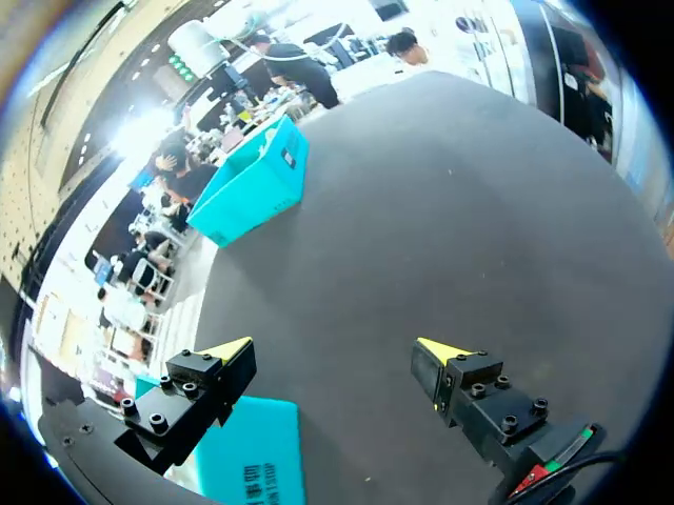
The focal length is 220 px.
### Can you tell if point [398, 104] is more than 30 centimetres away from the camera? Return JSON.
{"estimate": true}

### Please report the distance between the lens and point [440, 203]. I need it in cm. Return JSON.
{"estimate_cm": 29.3}

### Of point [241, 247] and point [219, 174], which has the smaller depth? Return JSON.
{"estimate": "point [241, 247]"}

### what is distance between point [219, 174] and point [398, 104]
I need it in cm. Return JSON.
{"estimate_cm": 64.8}

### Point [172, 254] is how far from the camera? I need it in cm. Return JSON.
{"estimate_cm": 406.6}

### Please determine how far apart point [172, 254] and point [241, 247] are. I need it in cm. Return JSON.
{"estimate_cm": 493.7}

